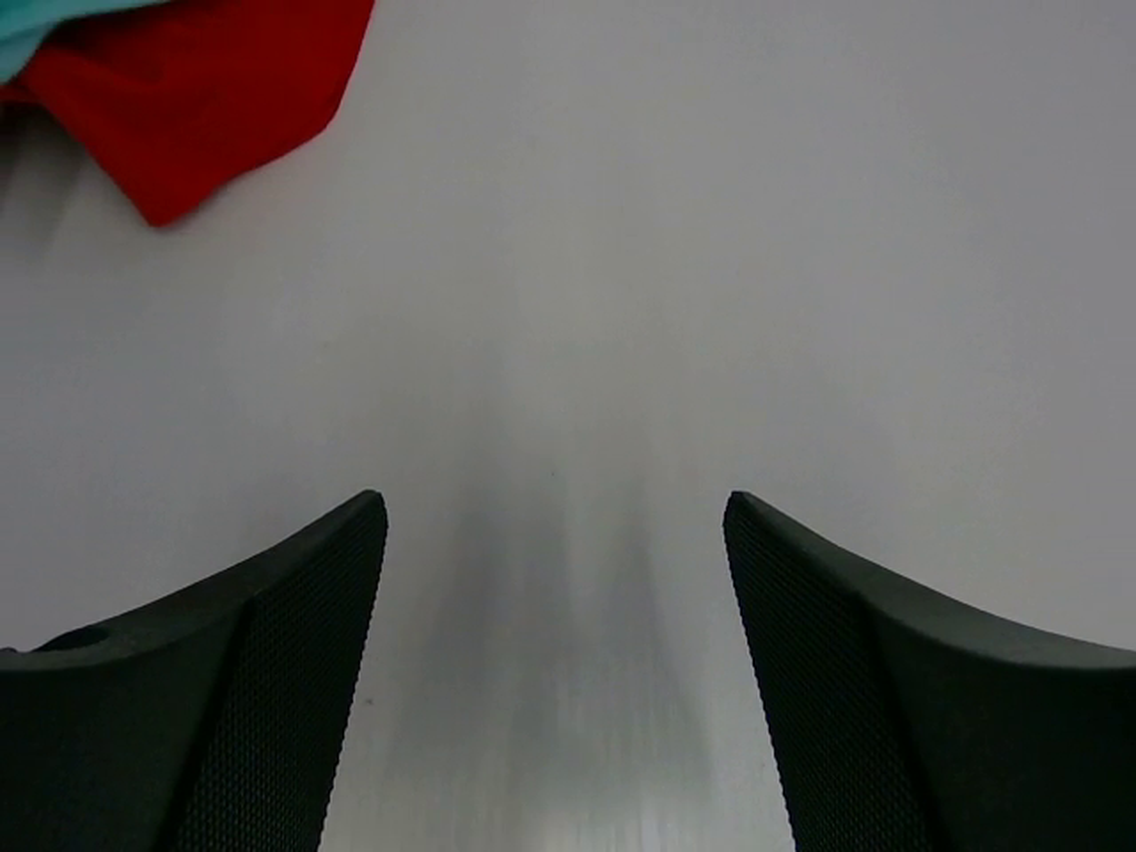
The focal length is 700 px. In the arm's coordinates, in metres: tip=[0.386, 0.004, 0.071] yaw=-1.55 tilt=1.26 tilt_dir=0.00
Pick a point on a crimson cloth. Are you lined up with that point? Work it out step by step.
Crimson cloth: pixel (183, 93)
Spot straight below the gripper: (544, 566)
Error right in the picture ≈ -0.112 m
Error up in the picture ≈ 0.135 m
Picture right, in the arm's axes = (cos(yaw), sin(yaw)) = (cos(-1.55), sin(-1.55)) = (0.021, -1.000)
Picture up, in the arm's axes = (-sin(yaw), cos(yaw)) = (1.000, 0.021)
Move = error right * picture right + error up * picture up = -0.112 * (0.021, -1.000) + 0.135 * (1.000, 0.021) = (0.133, 0.115) m
Goal = tip + move = (0.386, 0.004) + (0.133, 0.115) = (0.519, 0.119) m
Length of the move = sqrt(0.133^2 + 0.115^2) = 0.176 m
Lined up (within 0.02 m)? 0.176 >= 0.02, so no
